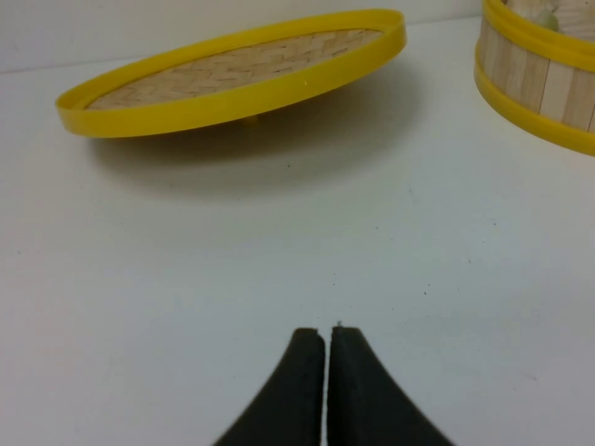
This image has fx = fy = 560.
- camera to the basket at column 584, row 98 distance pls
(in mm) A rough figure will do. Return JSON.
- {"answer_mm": 359}
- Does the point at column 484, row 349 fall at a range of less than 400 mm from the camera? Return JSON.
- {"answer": true}
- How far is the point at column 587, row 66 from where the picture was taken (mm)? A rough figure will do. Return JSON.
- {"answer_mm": 347}
